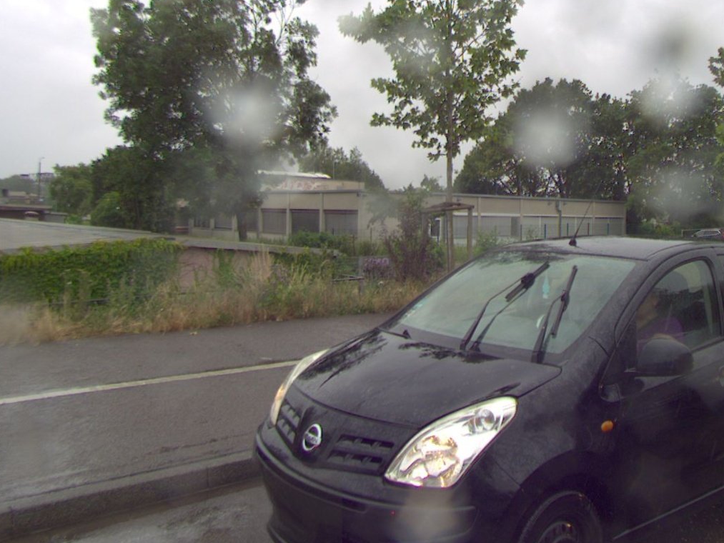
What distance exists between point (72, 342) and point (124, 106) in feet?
98.5

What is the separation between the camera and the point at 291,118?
3652cm

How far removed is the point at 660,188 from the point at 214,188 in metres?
41.0

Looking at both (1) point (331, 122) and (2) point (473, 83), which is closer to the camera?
(2) point (473, 83)

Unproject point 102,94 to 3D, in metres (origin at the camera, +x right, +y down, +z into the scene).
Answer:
(-12.76, -8.47, 36.16)

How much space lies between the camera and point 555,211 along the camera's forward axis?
58190 mm

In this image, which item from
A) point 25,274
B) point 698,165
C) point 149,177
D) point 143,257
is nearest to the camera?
point 25,274

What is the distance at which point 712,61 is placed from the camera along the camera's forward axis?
63.7ft

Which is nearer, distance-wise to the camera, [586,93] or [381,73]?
[381,73]

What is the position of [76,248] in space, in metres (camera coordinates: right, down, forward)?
(-7.20, -0.60, 18.84)

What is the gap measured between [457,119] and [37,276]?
11388 mm

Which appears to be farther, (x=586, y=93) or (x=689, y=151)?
(x=586, y=93)

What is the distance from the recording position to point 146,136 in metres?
32.3

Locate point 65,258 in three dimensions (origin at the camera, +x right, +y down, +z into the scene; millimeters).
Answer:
(-7396, -349, 18683)

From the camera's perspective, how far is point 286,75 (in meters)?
37.8

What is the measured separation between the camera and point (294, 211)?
2142 inches

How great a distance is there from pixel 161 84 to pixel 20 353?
2820cm

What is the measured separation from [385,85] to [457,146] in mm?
1824

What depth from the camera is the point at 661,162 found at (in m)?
58.9

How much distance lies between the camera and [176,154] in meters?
32.7

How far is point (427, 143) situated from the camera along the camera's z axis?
43.4 ft

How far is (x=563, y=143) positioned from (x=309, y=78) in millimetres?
44088

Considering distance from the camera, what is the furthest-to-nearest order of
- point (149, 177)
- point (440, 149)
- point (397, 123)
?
point (149, 177)
point (440, 149)
point (397, 123)
